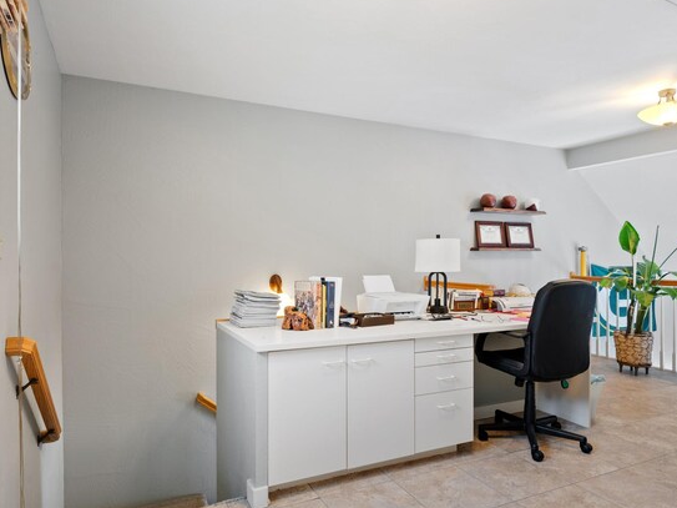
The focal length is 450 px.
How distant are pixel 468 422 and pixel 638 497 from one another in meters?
0.86

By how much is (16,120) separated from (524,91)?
3.33 m

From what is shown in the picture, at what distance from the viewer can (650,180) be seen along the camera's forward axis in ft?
16.6

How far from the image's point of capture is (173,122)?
11.4 ft

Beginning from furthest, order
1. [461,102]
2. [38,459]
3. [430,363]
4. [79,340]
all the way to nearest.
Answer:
[461,102], [79,340], [430,363], [38,459]

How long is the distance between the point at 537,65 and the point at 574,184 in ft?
9.61

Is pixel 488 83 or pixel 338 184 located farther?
pixel 338 184

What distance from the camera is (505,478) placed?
2.39m

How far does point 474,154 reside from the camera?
489cm

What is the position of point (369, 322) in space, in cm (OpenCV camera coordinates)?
(18, 40, 263)

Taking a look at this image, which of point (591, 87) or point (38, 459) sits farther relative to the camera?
point (591, 87)

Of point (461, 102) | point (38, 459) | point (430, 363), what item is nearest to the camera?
point (38, 459)

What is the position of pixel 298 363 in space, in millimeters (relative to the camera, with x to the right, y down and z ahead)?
(-193, 532, 2192)

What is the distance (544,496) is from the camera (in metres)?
2.22

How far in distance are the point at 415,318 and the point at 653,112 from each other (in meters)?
2.56

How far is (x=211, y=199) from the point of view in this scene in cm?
358

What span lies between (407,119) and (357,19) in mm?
1854

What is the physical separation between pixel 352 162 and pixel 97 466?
123 inches

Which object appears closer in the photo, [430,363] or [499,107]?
[430,363]

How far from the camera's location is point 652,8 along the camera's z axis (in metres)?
2.37

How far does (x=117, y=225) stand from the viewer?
326 centimetres

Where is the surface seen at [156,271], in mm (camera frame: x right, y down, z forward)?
(-1358, 131, 3380)

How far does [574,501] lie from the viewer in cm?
216
